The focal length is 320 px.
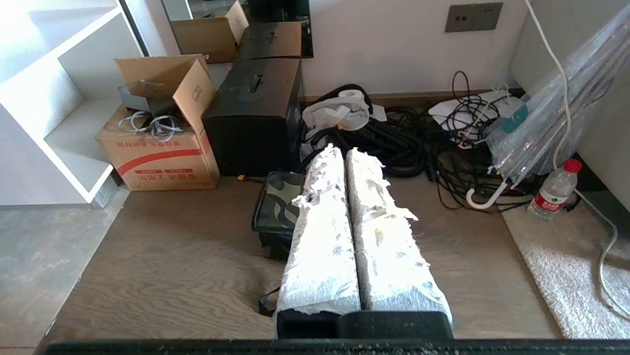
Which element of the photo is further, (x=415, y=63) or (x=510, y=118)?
(x=415, y=63)

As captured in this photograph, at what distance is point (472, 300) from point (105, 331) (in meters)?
0.887

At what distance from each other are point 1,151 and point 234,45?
2.459ft

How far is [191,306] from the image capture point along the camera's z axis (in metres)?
0.786

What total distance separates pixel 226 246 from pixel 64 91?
93.6cm

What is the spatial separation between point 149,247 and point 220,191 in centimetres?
27.1

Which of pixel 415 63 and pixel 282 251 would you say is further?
pixel 415 63

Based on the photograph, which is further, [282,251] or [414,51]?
[414,51]

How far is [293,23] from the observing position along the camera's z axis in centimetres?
111.7

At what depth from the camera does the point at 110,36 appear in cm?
111.9

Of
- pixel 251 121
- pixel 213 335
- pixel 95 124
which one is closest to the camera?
pixel 213 335

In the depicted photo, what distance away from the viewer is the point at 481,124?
1098mm

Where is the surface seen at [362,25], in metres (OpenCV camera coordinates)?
(0.161, -0.544, 1.118)

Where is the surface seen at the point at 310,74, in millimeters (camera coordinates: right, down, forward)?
(-27, -412, 1250)

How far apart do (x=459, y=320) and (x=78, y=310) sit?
3.071 ft

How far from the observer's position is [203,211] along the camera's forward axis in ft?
3.290

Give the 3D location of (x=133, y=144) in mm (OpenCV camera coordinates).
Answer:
(-541, -103, 928)

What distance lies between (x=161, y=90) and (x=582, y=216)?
1361 mm

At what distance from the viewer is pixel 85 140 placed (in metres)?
1.104

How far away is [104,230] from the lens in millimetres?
973

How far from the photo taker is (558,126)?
2.444 ft

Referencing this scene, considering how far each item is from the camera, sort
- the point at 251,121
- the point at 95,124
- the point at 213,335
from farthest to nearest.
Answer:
the point at 95,124 → the point at 251,121 → the point at 213,335

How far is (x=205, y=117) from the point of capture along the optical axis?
933mm
